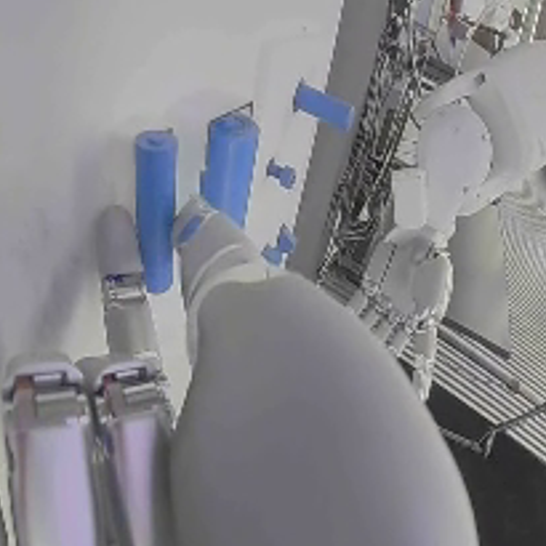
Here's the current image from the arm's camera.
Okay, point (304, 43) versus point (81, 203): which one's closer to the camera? point (81, 203)
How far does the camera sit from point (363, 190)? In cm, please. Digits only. 82.6
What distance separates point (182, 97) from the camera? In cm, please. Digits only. 14.6
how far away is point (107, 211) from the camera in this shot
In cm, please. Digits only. 12.5
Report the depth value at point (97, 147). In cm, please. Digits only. 11.2
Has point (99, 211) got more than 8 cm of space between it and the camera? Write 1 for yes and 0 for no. 1
